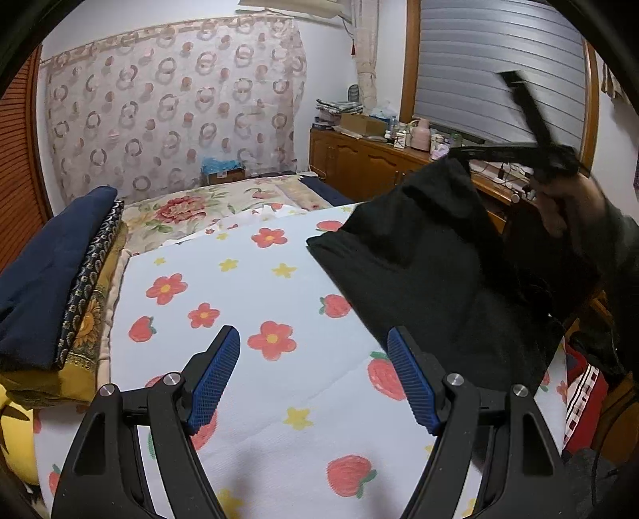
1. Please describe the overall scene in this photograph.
The photograph shows a bedroom in which a white sheet printed with strawberries and flowers is spread out in the foreground, with a black piece of fabric held above it by a dark gripping tool. A stack of folded textiles lies on the left, and a patterned curtain hangs at the back. A wooden cabinet with assorted items on top stands beneath a window with closed blinds on the right.
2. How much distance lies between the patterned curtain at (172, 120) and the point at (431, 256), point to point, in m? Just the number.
1.96
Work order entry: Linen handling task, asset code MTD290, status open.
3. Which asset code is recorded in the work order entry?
The recorded asset code is MTD290.
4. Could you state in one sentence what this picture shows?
The picture shows a gripper with blue pads facing a bed, where a black piece of fabric is being held up over a white printed sheet.
